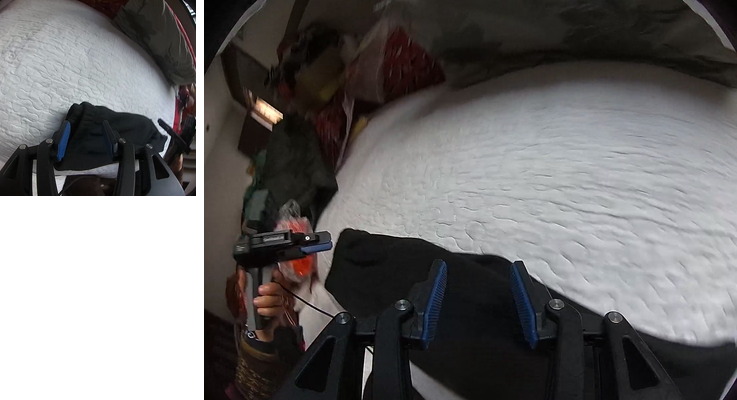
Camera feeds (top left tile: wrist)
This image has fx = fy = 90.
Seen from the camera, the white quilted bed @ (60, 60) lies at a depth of 6.3 in.
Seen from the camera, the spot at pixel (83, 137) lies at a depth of 5.7 in.
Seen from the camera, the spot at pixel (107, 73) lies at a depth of 8.5 in.
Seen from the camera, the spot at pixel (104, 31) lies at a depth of 9.5 in.
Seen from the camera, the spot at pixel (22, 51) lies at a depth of 4.7 in.
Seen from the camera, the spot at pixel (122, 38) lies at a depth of 11.2 in.
